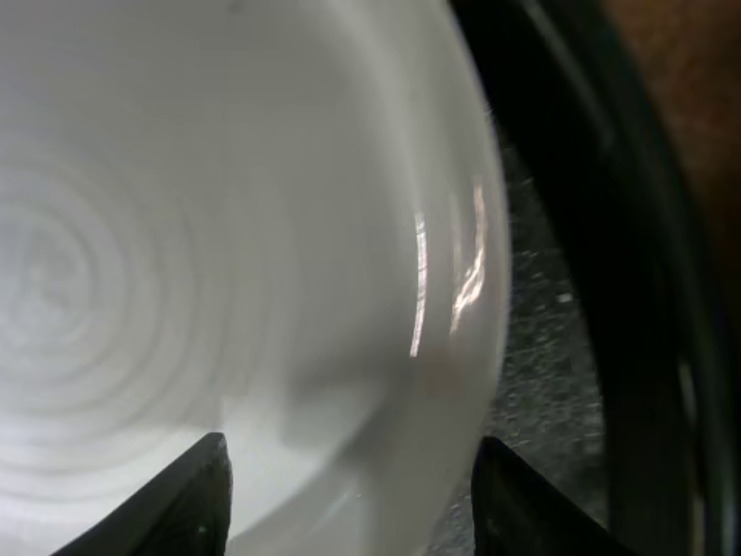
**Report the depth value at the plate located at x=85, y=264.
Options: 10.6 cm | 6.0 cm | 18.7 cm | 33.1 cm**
10.6 cm

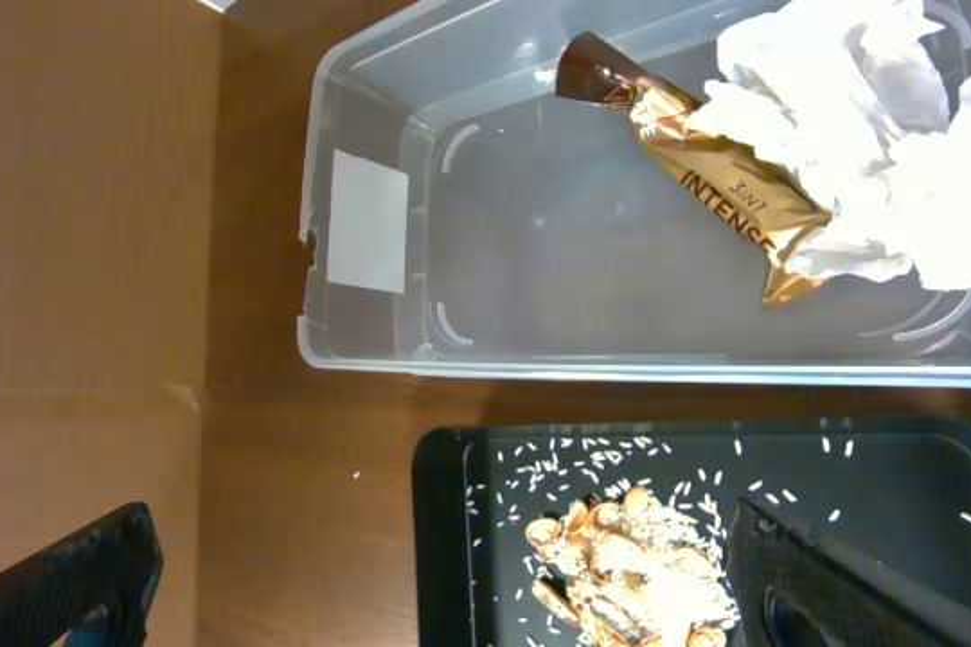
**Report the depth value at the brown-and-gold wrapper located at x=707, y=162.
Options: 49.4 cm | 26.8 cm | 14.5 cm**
26.8 cm

